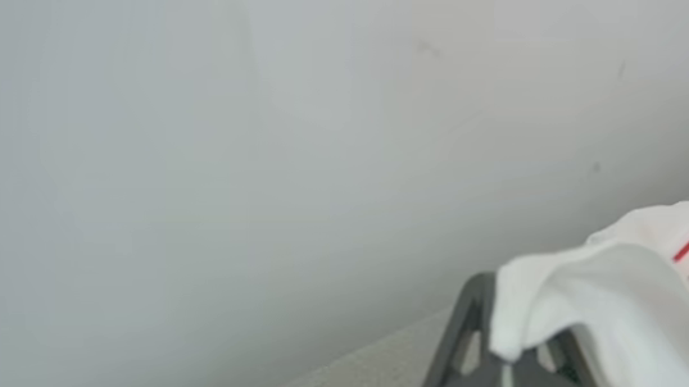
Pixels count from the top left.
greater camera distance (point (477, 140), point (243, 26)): Point (477, 140).
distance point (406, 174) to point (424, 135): 1.4 inches.
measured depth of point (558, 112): 18.4 inches.
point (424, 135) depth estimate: 18.2 inches.
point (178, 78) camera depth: 16.5 inches.
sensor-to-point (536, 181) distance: 19.7 inches.
